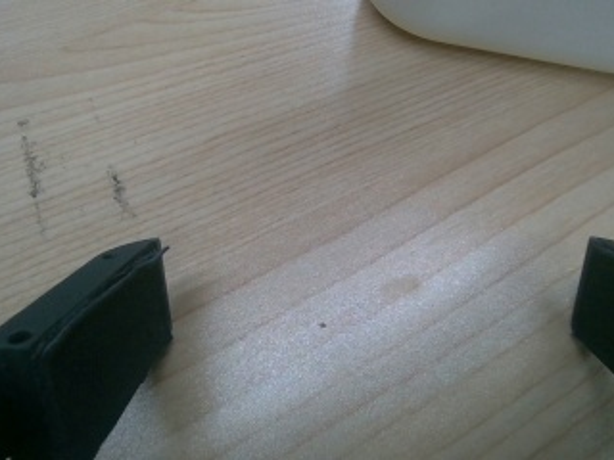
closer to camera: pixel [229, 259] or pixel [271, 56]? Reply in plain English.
Closer: pixel [229, 259]

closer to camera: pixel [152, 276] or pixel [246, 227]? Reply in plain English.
Closer: pixel [152, 276]

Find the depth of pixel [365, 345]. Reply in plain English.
Close to 9.4 centimetres.

